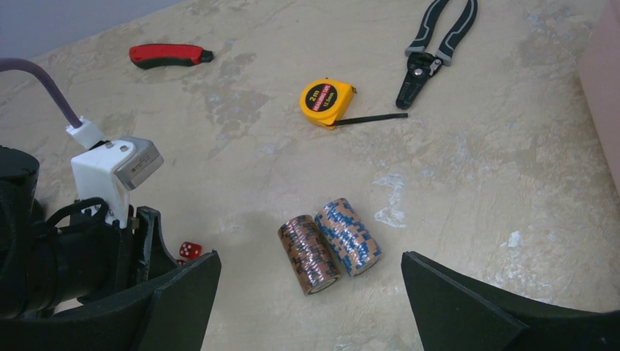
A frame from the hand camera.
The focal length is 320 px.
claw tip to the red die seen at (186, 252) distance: 26.7 cm
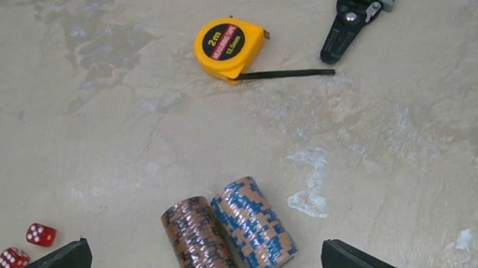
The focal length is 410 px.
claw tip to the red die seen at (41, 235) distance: 25.1 cm
